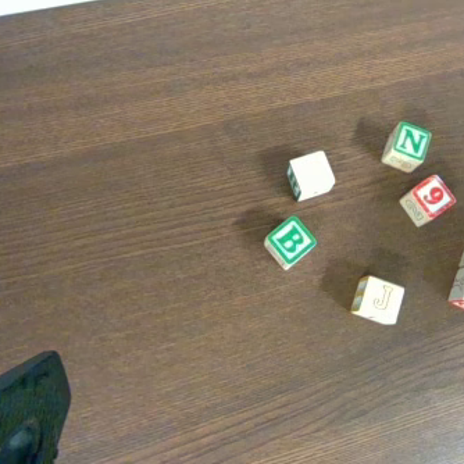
the pale outlined cube at (406, 149) breadth - 3 cm
the pale block at (310, 174) depth - 38 cm
the pale block at (310, 174) width across - 3 cm
dist the pale outlined cube at (406, 149) to the pale block at (310, 174) - 9 cm
